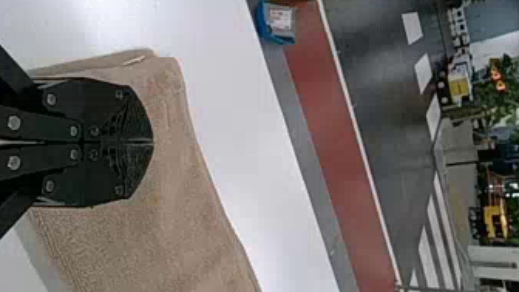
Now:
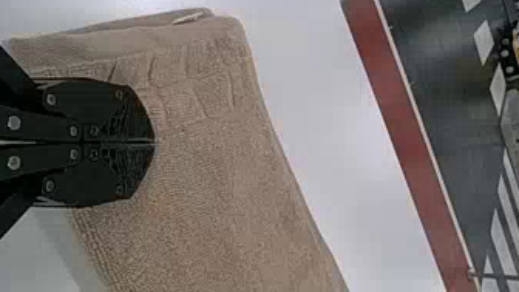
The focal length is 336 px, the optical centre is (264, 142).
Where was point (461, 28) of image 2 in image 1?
[403, 59]
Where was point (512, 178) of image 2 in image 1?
[440, 199]
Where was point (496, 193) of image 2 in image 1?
[425, 212]
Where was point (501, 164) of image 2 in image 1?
[431, 186]
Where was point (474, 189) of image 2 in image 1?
[406, 207]
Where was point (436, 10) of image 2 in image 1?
[382, 39]
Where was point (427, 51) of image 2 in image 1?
[370, 77]
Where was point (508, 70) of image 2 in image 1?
[443, 100]
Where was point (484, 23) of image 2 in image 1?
[424, 56]
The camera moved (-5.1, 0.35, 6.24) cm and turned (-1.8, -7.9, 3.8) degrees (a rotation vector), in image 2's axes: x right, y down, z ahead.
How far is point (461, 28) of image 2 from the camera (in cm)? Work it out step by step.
Same point in image 1: (403, 59)
Lens distortion: small
Without the rotation = (403, 59) rotated by (1.8, 7.9, -3.8) degrees = (456, 30)
Disparity in x = 456 - 461 = -5 px, too small to triangulate
Estimated depth ~ 494.0 cm
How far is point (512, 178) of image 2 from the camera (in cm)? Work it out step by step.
Same point in image 1: (440, 199)
Lens distortion: small
Without the rotation = (440, 199) rotated by (1.8, 7.9, -3.8) degrees = (507, 178)
Disparity in x = 507 - 512 = -5 px, too small to triangulate
Estimated depth ~ 541.0 cm
